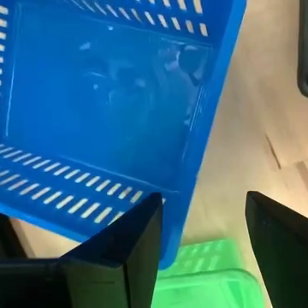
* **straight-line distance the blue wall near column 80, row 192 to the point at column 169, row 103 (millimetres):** 69
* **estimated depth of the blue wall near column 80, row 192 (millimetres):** 153
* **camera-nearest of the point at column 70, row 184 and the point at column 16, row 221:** point at column 70, row 184
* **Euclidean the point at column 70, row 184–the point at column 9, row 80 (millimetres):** 83
